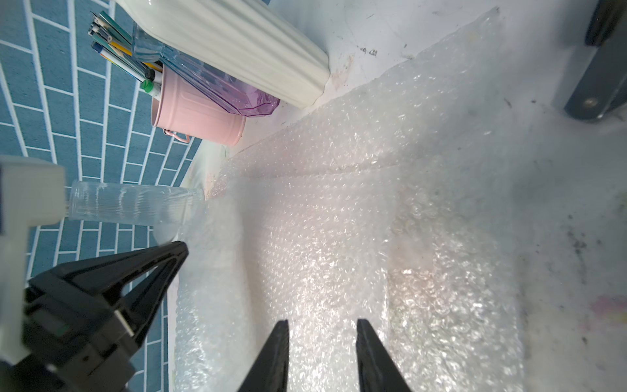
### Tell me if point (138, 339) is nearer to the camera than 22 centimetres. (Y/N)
Y.

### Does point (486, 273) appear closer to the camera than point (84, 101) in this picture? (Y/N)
Y.

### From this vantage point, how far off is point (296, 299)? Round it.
The depth is 24 centimetres.

